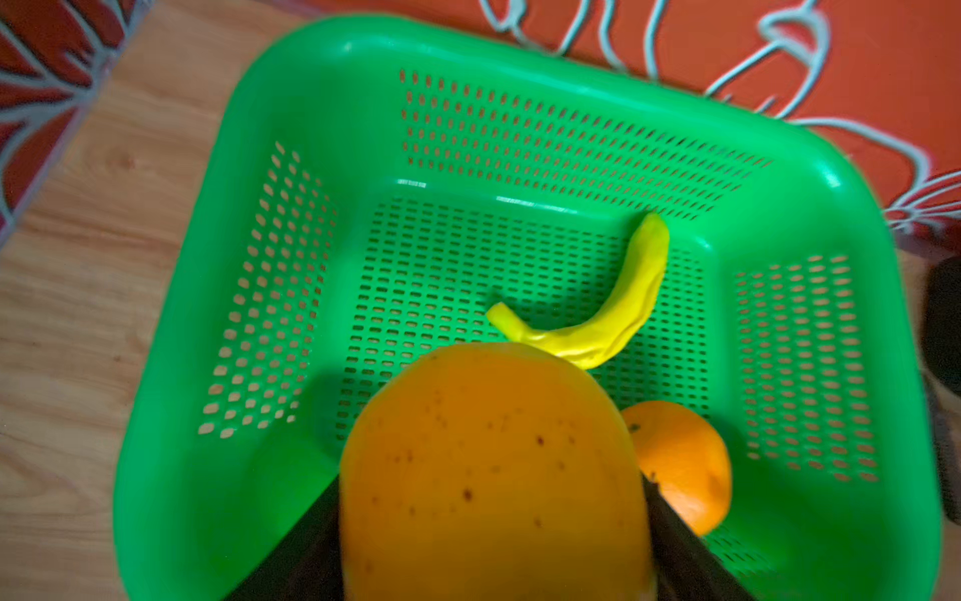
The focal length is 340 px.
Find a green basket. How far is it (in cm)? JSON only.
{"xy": [435, 172], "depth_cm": 25.1}
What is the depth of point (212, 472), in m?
0.140
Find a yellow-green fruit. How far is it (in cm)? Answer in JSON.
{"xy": [492, 493], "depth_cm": 5.8}
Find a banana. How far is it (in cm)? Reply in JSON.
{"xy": [588, 343], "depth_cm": 22.4}
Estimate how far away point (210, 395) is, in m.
0.140
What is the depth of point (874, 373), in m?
0.198
